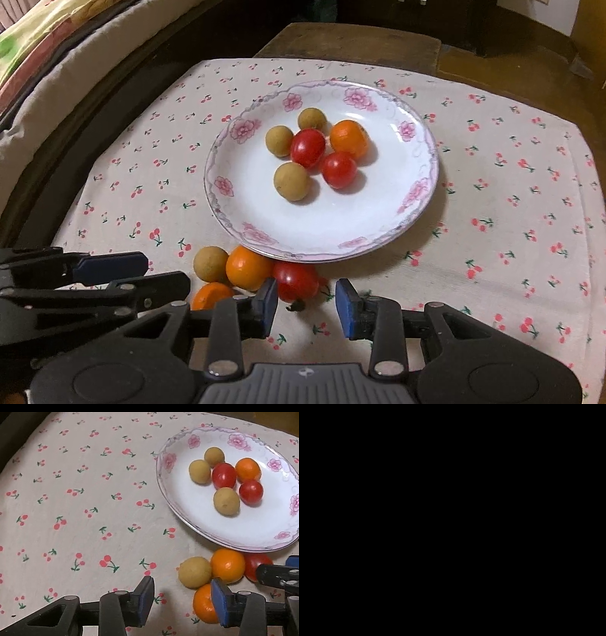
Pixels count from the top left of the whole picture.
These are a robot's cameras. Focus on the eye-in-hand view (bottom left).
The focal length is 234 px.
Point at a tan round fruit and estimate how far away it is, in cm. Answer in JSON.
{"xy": [194, 571], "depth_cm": 20.2}
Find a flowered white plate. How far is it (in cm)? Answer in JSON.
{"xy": [262, 530], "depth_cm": 25.7}
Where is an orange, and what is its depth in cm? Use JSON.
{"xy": [204, 606], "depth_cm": 19.1}
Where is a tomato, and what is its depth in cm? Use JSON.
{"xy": [256, 564], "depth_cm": 21.5}
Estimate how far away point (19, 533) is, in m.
0.202
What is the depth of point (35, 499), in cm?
22.6
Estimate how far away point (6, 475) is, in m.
0.229
